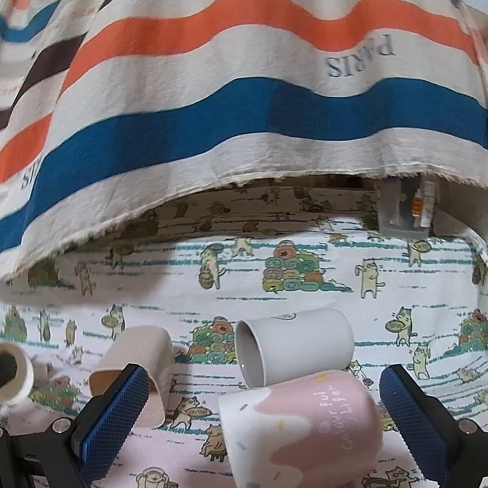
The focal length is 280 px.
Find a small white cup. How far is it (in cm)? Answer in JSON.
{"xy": [288, 346], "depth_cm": 24.9}
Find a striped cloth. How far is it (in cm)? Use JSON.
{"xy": [84, 103], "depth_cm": 19.3}
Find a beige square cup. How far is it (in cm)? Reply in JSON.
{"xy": [145, 346], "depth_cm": 24.4}
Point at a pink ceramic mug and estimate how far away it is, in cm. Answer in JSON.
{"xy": [299, 438], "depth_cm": 12.6}
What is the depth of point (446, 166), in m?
0.24
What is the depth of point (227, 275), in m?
0.33
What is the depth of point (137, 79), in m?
0.21
